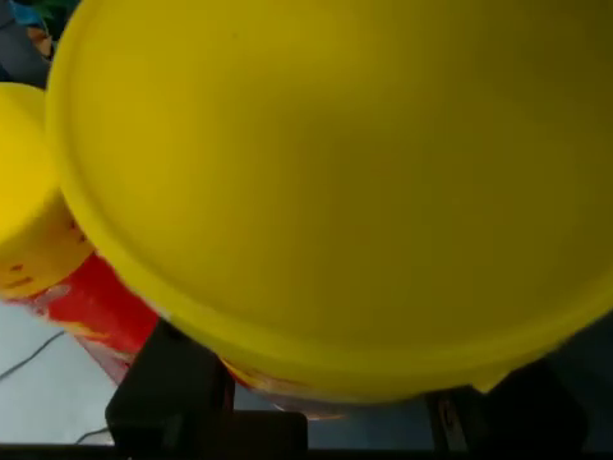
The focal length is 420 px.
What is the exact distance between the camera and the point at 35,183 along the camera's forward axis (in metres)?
0.116

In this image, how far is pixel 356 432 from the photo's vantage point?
281 mm

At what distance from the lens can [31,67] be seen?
17.64 inches

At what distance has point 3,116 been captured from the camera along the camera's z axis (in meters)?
0.123

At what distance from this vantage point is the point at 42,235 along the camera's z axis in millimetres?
121

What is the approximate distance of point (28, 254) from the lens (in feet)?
0.401

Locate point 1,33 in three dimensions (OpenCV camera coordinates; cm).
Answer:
(-36.4, -23.4, 48.2)

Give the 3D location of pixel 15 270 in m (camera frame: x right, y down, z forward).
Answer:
(-0.090, 0.012, 0.125)

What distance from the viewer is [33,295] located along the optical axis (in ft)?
0.470

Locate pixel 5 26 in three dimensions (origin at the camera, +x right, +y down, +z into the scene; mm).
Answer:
(-364, -247, 488)

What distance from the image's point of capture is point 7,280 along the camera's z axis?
0.419ft

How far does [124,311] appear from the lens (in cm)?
17.6
